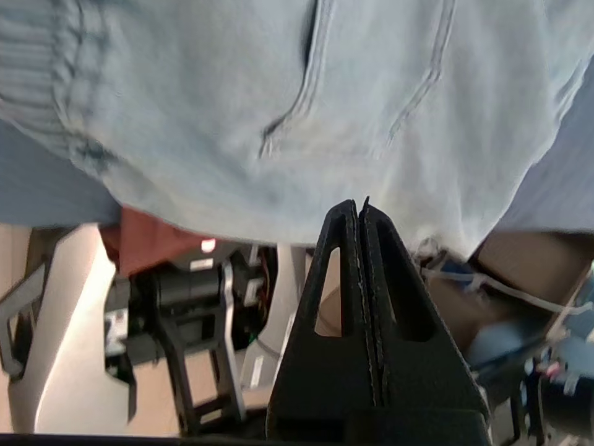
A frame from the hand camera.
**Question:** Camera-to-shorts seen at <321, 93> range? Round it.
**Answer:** around 0.21 m

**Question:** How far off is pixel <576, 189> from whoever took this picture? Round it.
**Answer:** around 0.61 m

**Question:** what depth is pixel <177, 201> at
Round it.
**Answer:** around 0.20 m

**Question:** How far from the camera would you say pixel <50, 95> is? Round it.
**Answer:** around 0.17 m

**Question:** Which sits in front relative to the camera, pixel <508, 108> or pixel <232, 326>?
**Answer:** pixel <508, 108>

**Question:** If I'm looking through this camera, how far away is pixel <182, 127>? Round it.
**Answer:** around 0.19 m

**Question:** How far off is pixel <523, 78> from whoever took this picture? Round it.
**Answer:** around 0.29 m

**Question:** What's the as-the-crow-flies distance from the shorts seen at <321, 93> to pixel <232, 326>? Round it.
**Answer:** around 0.75 m

